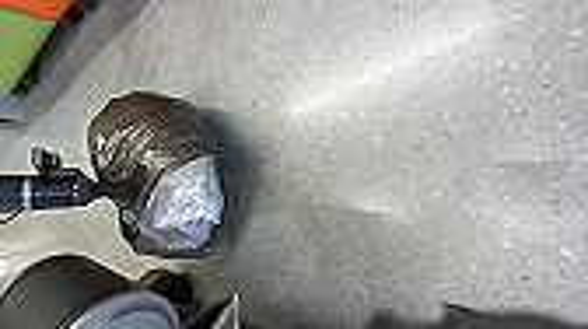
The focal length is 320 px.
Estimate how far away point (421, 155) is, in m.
0.455
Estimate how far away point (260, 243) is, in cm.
63.0
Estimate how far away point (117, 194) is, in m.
0.557
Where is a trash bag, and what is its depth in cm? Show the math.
Position in the image: (152, 141)
Endpoints: (127, 95), (198, 255)
Apparent span = √((198 − 127)² + (255 − 95)²) = 175 px
True span ≈ 32.5 cm
Depth = focal length × true span ÷ apparent span = 320 × 32.5 ÷ 175 = 59.4 cm
